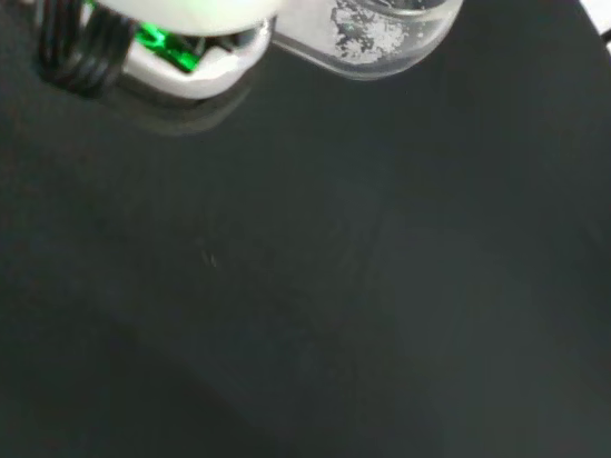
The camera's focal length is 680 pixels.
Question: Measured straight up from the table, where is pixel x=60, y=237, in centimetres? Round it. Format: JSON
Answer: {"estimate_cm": 0}

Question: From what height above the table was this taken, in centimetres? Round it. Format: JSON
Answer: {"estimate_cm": 29}

